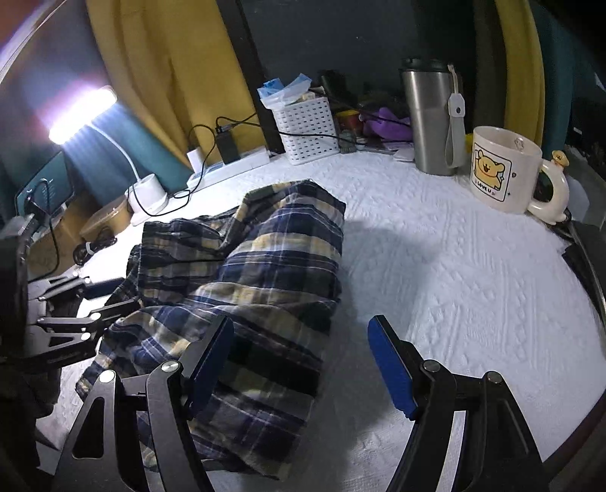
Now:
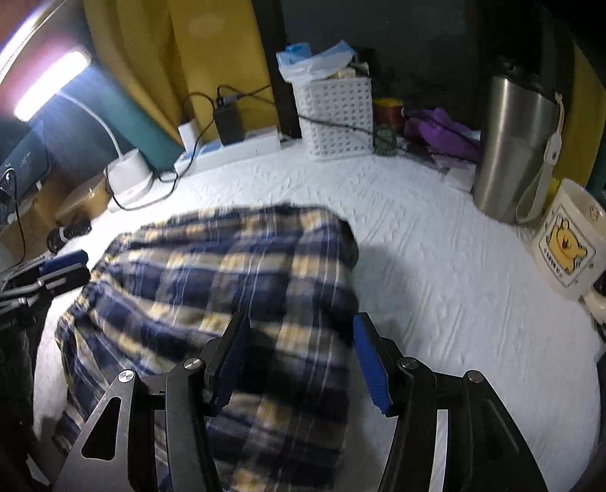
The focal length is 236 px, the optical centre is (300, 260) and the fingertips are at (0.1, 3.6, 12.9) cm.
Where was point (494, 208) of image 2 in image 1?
[431, 166]
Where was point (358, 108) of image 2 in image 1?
[321, 120]
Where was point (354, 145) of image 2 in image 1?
[323, 148]
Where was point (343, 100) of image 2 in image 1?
[309, 116]
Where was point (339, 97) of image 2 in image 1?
[306, 114]
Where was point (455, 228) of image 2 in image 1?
[400, 184]
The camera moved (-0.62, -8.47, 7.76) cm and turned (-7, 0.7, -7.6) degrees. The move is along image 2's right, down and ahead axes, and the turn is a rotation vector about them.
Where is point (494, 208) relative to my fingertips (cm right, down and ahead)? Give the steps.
In image 1: (431, 166)
Lens distortion: too large to triangulate
Estimated depth ≈ 18.4 cm
Right of the camera ≈ 20.8 cm
Down from the camera ≈ -5.6 cm
Offset = (right, down, depth) - fingertips = (20.8, -5.6, 18.4) - (0.1, 3.6, 12.9) = (20.7, -9.2, 5.5) cm
Between the fingers? no
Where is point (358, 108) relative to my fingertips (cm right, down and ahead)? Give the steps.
In image 1: (321, 120)
Lens distortion: significant, but it mostly cancels in the depth
Without the rotation = (321, 120) rotated by (7, -0.7, 7.6) degrees = (342, 82)
Shift in y = 82 - 108 = -26 px
Pixels from centre = 82 - 260 = -178 px
Depth = (focal length * move down - pixels from centre * move ahead) / shift = (236 * (-8.47) - (-178) * 7.76) / (-26) = (-1998.92 - (-1381.28)) / (-26) = -617.64 / (-26) = 23.8 cm
Right of the camera ≈ 7.2 cm
Down from the camera ≈ -18.6 cm
Offset = (right, down, depth) - fingertips = (7.2, -18.6, 23.8) - (0.1, 3.6, 12.9) = (7.1, -22.2, 10.9) cm
Between the fingers? no
